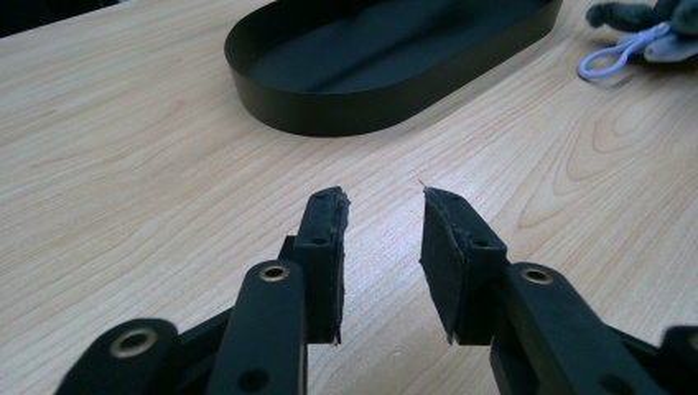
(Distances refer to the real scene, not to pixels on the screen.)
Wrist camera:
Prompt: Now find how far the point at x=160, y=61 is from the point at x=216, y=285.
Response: approximately 228 millimetres

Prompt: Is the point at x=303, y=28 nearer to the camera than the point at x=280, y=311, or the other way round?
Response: the point at x=280, y=311

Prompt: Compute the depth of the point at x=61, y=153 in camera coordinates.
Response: approximately 225 millimetres

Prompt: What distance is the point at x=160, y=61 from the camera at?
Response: approximately 297 millimetres

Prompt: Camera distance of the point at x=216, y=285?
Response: approximately 159 millimetres

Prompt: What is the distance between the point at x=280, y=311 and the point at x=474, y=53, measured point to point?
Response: approximately 228 millimetres

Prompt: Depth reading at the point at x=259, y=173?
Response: approximately 204 millimetres

